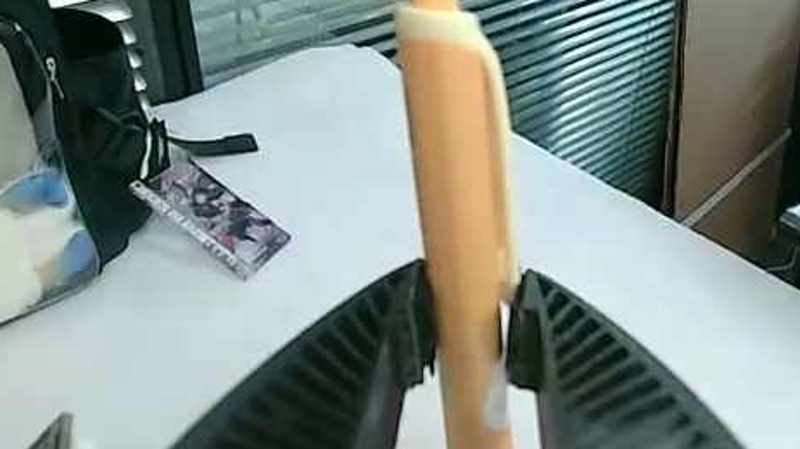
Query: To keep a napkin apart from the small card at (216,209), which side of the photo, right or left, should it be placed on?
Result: Right.
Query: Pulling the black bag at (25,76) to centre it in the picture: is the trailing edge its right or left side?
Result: Left.
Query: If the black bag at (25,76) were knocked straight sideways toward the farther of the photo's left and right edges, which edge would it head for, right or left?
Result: Right.
